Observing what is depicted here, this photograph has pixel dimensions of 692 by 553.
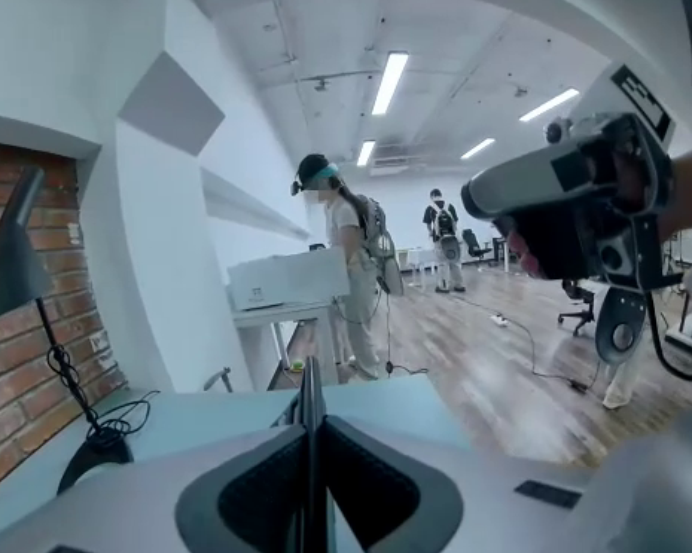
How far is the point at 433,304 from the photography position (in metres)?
3.372

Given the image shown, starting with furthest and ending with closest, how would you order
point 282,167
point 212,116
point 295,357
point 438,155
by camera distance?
point 438,155, point 282,167, point 295,357, point 212,116

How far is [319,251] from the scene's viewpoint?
1.087m

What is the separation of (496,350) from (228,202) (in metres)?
2.490

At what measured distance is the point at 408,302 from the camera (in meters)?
3.613

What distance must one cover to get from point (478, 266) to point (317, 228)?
423.6cm

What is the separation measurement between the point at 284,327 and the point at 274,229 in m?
1.184

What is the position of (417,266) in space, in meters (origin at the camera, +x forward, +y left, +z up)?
(4.708, -1.502, 0.219)

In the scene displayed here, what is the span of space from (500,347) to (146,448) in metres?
2.406

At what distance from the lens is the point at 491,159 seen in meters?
5.258

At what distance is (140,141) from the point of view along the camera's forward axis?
430mm

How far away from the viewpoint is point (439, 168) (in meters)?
5.433

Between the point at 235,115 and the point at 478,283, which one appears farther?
the point at 478,283

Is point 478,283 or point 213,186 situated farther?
point 478,283

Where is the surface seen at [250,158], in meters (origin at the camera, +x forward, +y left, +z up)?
(1.561, 0.704, 0.937)

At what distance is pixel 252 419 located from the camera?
30.4 centimetres

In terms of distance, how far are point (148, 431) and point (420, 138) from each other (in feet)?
20.155

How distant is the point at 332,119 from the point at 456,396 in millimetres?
4209

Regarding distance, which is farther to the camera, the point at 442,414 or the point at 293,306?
the point at 293,306

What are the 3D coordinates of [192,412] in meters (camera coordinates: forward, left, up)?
(0.315, 0.288, -0.255)

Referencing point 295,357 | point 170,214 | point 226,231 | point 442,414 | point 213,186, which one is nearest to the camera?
point 442,414

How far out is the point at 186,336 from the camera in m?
0.531

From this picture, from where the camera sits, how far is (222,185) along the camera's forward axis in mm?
1100
